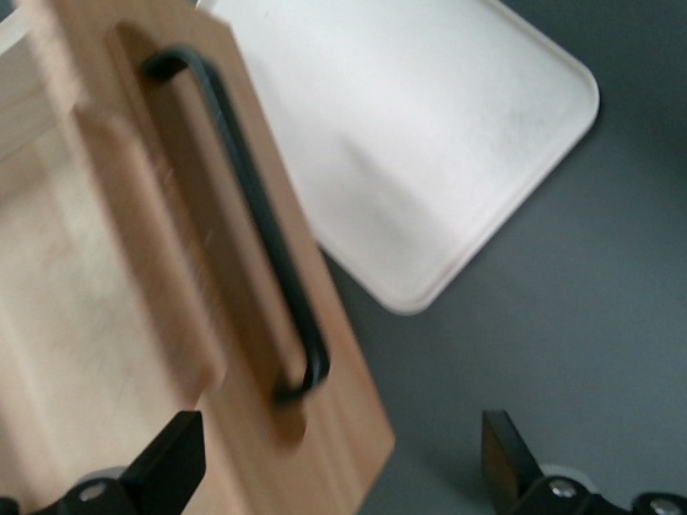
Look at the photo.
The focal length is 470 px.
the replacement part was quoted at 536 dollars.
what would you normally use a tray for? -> it's used for holding or carrying things.
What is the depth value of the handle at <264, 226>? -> Roughly 19.9 cm
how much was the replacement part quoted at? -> 536 dollars
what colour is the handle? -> black
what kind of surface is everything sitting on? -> it's a plain, dark grey surface.
